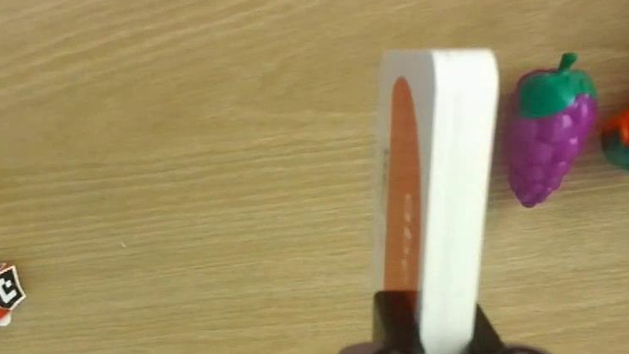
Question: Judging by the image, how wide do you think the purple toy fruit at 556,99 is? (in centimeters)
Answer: 3.8

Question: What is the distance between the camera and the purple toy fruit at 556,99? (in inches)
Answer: 11.7

